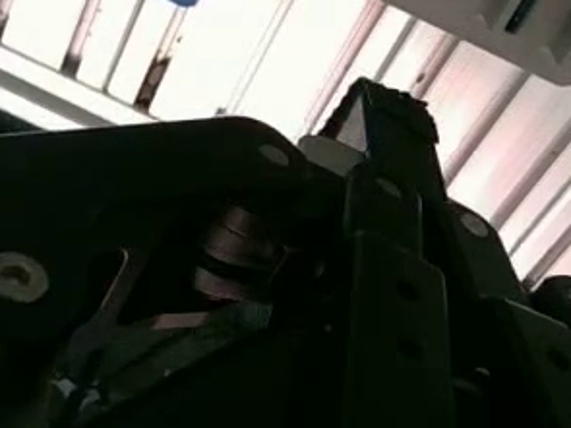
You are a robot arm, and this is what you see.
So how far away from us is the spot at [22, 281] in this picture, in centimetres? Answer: about 7.5 centimetres
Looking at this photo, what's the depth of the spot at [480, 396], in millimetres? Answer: about 94 millimetres
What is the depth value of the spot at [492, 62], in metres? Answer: about 0.370 metres
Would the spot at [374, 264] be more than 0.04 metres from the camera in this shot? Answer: yes
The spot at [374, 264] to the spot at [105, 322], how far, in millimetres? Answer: about 34 millimetres
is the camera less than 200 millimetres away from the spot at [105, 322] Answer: yes
